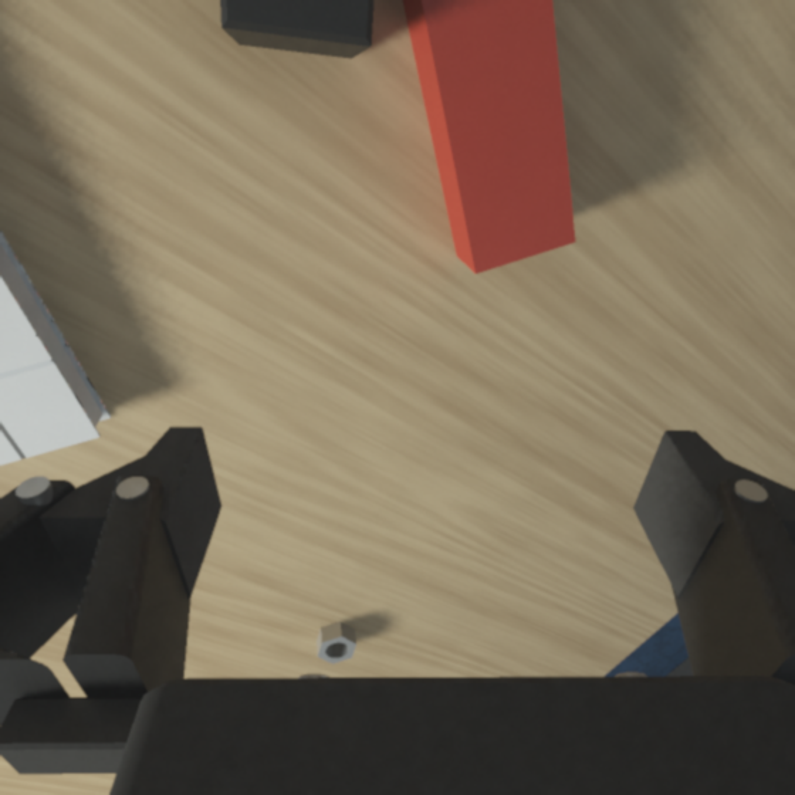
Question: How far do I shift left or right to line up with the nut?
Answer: 3.5cm to the left.

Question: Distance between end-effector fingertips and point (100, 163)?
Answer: About 12.5cm.

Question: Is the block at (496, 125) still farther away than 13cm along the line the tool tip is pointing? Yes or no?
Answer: No.

